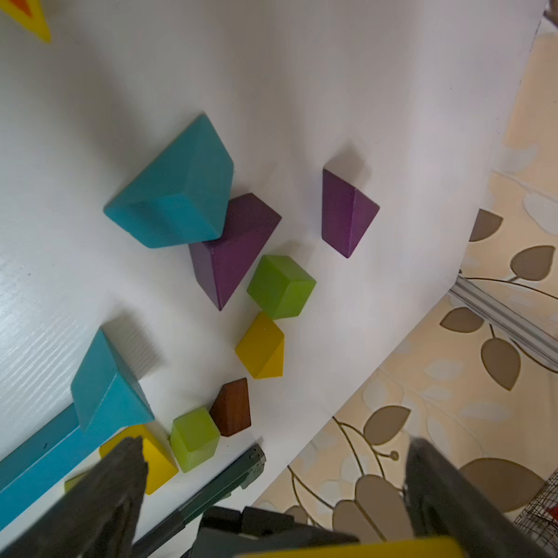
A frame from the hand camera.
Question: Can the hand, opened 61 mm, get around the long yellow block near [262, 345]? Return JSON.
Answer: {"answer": true}

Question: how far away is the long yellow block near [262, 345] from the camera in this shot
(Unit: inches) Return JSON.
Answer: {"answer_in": 9.5}

